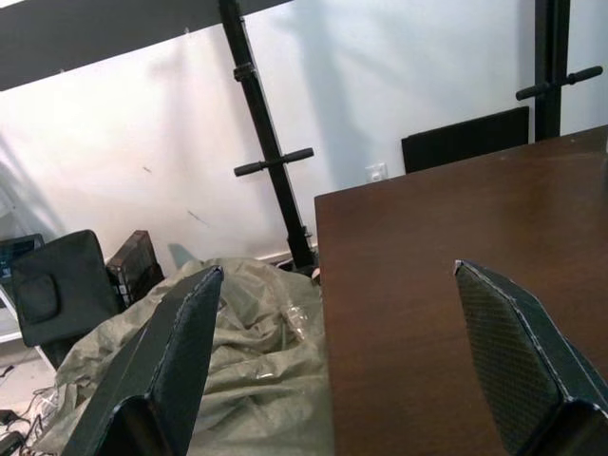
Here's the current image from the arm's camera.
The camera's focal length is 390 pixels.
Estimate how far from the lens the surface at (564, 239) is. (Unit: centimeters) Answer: 35.7 centimeters
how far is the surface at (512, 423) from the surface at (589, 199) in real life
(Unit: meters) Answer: 0.418 meters
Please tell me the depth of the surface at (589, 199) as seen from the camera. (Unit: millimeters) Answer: 404 millimeters
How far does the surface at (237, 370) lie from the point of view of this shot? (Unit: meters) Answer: 0.708 meters
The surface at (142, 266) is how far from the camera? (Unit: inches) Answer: 53.0 inches
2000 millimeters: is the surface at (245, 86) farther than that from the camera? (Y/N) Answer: N
